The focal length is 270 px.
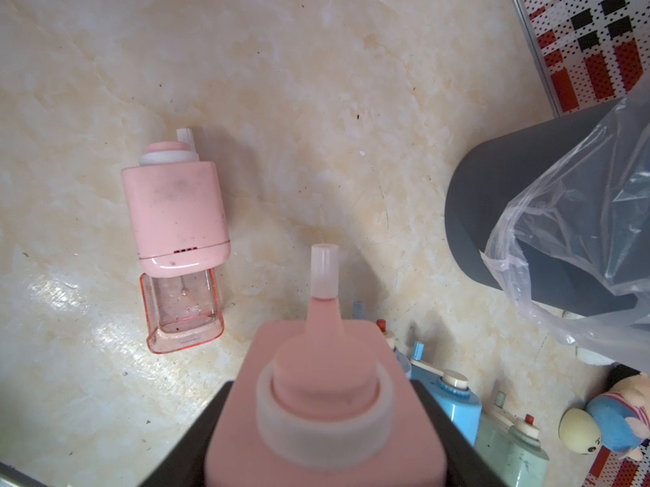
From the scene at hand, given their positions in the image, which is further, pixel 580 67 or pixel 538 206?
pixel 580 67

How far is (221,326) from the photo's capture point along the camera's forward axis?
258mm

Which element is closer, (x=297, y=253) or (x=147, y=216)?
(x=147, y=216)

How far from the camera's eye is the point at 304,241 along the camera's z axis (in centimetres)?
28.5

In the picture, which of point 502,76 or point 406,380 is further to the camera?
point 502,76

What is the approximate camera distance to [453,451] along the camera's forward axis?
65 millimetres

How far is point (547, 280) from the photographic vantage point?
0.258 m

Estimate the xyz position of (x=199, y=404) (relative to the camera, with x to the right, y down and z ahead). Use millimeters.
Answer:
(-118, 141, 257)

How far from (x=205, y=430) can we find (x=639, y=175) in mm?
263

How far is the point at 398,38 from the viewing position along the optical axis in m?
0.309

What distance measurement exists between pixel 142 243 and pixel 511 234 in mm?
295

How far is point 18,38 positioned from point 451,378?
45.9 centimetres

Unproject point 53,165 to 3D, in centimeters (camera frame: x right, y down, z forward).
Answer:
(-20.2, -5.4, 19.9)

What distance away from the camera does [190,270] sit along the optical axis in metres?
0.176

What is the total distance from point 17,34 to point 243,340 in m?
0.274

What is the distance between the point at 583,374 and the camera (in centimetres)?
54.2

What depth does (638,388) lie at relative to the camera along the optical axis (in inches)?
20.21
